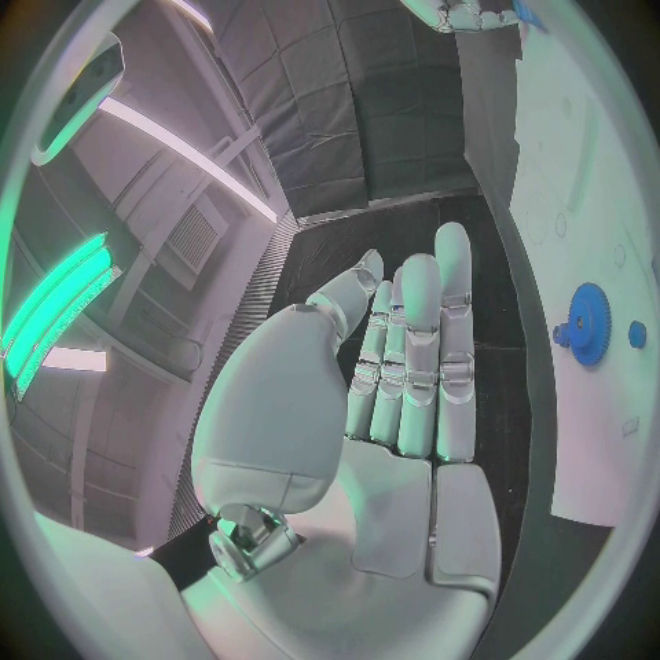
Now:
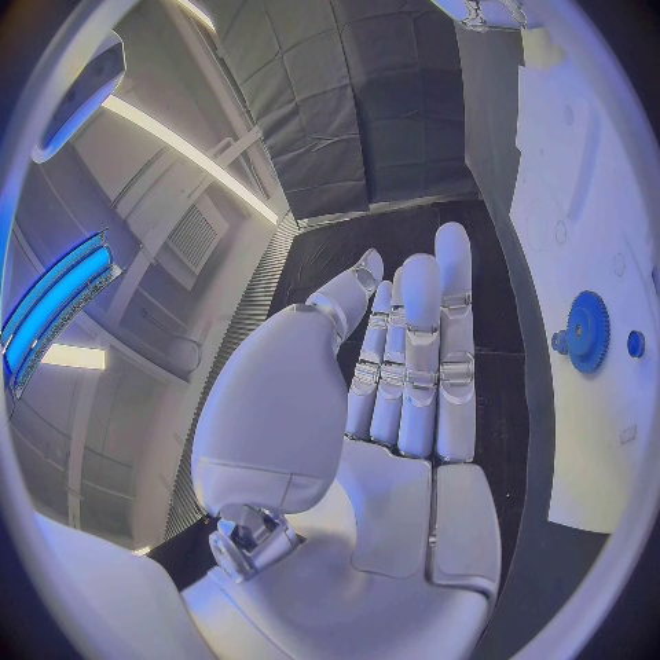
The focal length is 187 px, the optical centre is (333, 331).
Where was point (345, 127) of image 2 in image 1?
[344, 124]
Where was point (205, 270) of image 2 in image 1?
[205, 270]
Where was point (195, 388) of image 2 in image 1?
[197, 388]
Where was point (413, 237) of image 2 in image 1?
[413, 234]
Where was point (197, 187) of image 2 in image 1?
[196, 187]
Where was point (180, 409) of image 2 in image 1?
[182, 409]
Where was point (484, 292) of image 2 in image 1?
[485, 287]
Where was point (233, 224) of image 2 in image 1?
[232, 224]
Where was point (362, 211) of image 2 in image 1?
[361, 208]
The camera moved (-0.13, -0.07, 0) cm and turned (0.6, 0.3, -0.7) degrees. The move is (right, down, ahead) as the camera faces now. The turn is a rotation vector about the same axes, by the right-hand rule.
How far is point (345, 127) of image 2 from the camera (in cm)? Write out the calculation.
Same point in image 1: (344, 124)
Lens distortion: too large to triangulate
Estimated depth ≈ 83.8 cm
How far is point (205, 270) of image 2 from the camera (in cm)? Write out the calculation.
Same point in image 1: (205, 270)
Lens distortion: too large to triangulate
Estimated depth ≈ 157.5 cm
